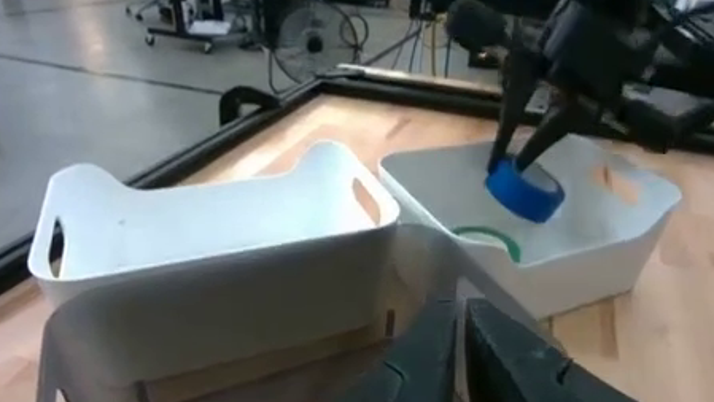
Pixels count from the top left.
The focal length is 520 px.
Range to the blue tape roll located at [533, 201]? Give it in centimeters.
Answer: 40.4 centimeters.
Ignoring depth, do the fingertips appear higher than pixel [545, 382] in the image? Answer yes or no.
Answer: Yes.
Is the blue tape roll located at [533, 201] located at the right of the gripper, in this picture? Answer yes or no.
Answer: Yes.
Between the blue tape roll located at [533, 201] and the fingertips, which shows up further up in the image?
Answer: The blue tape roll located at [533, 201].
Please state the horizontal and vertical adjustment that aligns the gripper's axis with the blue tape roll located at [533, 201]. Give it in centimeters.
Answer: Right 8.3 centimeters, down 6.2 centimeters.
